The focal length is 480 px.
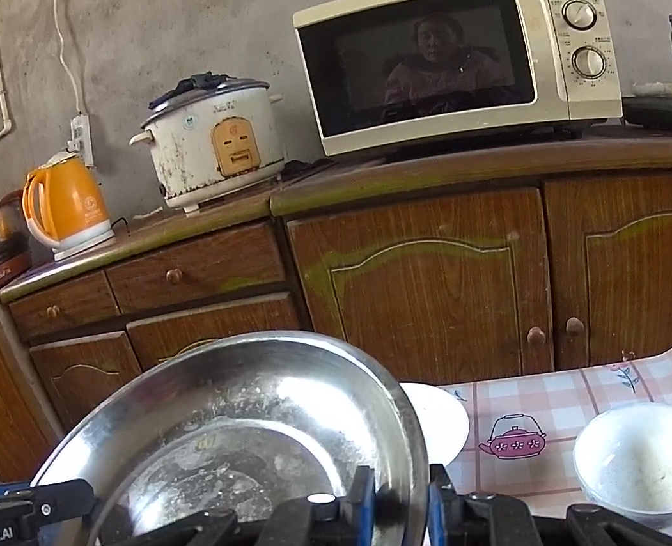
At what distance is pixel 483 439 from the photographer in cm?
44.2

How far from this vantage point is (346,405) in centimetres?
18.0

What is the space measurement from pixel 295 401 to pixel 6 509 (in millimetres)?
133

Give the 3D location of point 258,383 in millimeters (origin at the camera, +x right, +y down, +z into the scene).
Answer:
(-35, 49, 210)

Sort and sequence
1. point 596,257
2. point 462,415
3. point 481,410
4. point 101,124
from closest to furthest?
point 462,415, point 481,410, point 596,257, point 101,124

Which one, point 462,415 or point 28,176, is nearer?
point 462,415

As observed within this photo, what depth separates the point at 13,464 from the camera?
3.143 ft

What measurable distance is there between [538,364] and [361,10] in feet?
1.939

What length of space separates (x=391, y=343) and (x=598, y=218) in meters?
0.355

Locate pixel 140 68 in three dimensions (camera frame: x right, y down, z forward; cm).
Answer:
(-55.5, -59.5, 118.2)

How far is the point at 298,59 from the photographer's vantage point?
3.535ft

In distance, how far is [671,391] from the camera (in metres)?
0.408

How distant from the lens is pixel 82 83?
4.069ft

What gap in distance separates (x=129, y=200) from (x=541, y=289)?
3.812 ft

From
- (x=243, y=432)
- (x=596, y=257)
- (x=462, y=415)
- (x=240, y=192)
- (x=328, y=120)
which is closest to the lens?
(x=243, y=432)

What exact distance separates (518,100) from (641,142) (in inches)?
7.18

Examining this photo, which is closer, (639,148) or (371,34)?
(639,148)

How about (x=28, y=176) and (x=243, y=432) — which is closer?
(x=243, y=432)

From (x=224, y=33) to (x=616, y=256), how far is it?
1.037 meters

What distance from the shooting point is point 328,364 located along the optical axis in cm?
19.1

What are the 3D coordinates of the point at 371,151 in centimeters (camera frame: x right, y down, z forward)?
(5.0, -18.9, 72.2)

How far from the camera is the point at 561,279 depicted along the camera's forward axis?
24.03 inches

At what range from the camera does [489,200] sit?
0.608 meters
